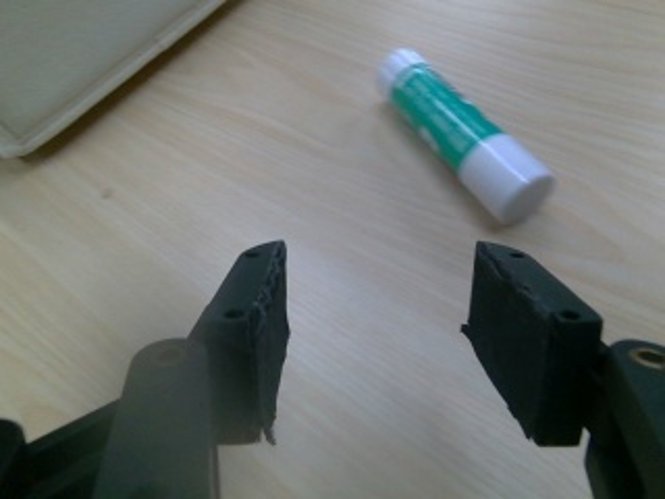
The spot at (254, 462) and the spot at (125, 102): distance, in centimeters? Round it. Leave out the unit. 21
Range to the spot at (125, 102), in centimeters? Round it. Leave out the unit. 26
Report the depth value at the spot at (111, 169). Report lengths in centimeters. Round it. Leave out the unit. 23
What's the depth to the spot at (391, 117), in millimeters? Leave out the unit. 227
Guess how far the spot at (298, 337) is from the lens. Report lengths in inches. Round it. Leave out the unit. 7
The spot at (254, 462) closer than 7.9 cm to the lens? no
